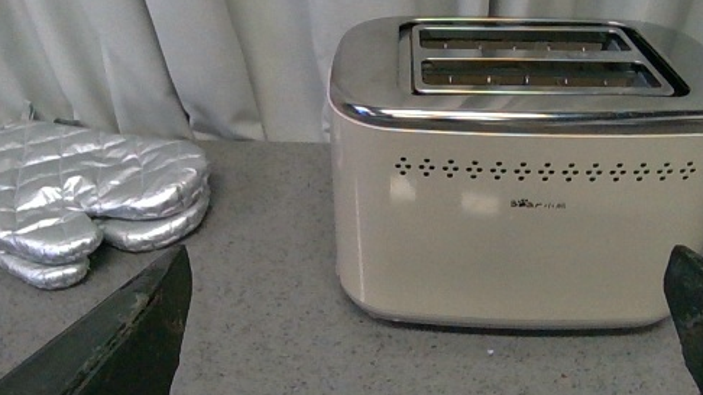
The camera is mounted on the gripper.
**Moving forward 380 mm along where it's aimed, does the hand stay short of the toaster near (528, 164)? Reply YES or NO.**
NO.

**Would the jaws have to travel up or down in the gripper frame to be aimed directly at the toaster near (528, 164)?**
You'd move down.

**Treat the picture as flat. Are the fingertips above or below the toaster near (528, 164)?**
The fingertips appear below the toaster near (528, 164) in the picture.

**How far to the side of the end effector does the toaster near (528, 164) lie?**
Estimate: 7.9 cm to the right.

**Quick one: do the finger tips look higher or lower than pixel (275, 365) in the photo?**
In the photo, the finger tips appear higher than pixel (275, 365).

